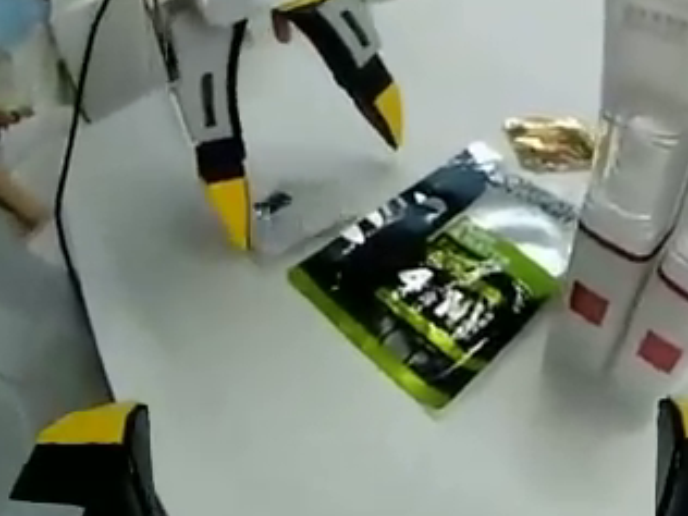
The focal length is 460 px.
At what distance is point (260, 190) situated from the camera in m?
0.316

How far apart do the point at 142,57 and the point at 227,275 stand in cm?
165.3

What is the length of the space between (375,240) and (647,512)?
195 millimetres

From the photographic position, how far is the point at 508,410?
0.178 m

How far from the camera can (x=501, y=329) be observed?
0.665 ft

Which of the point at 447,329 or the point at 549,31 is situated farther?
the point at 549,31

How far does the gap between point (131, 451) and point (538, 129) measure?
327mm

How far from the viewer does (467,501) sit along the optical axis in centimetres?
15.5

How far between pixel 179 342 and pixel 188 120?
0.375 feet

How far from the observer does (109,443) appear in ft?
0.290

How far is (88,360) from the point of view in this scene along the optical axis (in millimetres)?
238

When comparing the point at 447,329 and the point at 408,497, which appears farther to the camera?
the point at 447,329

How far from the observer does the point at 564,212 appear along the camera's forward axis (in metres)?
0.249

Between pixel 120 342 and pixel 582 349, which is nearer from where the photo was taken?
pixel 582 349

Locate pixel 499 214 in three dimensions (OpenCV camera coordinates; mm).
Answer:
(90, -24, 255)

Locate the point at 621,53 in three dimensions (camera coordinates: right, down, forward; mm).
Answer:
(89, -65, 119)

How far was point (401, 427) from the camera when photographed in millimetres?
183
